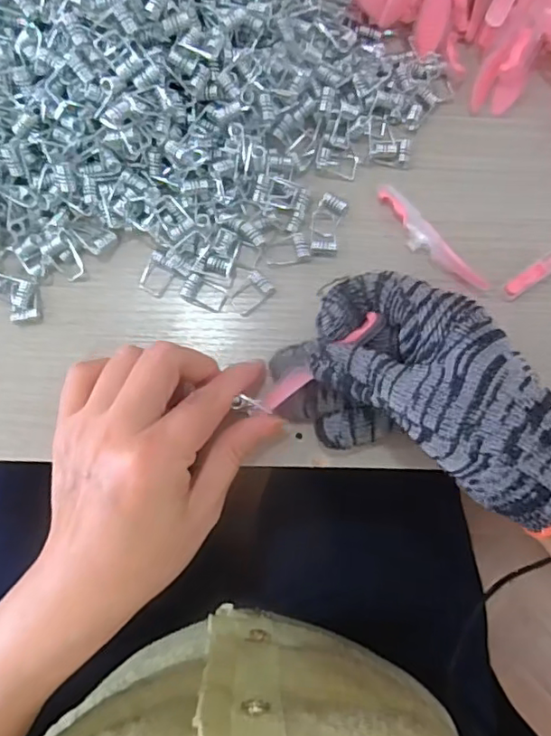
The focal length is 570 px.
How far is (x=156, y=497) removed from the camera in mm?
236

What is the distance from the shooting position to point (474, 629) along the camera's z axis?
492 mm

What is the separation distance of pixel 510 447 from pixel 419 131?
19.8 centimetres

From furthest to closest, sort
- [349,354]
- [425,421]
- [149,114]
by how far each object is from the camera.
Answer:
1. [149,114]
2. [349,354]
3. [425,421]

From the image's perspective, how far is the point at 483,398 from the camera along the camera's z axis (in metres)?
0.222

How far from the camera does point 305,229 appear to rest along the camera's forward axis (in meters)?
0.308

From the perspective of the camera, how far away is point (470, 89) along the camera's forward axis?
1.046ft

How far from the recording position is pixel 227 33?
0.291m

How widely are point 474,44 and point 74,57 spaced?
0.219 metres

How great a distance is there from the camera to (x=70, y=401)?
0.896 ft

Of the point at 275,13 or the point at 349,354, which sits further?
the point at 275,13

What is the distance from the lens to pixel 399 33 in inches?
12.76

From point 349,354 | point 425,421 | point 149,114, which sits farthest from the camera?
point 149,114

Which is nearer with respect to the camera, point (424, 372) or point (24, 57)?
point (424, 372)

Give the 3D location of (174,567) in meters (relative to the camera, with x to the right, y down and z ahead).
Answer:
(-0.046, 0.092, 0.263)

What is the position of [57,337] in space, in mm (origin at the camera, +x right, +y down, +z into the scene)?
(-115, -16, 304)

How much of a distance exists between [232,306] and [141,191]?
75 mm

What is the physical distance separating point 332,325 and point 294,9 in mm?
175

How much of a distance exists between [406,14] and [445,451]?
24.6 cm

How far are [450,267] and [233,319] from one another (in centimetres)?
12.1

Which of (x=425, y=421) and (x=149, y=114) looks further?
(x=149, y=114)

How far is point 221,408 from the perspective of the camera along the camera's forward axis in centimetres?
26.3

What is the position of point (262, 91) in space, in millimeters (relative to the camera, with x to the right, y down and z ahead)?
(-7, -143, 296)
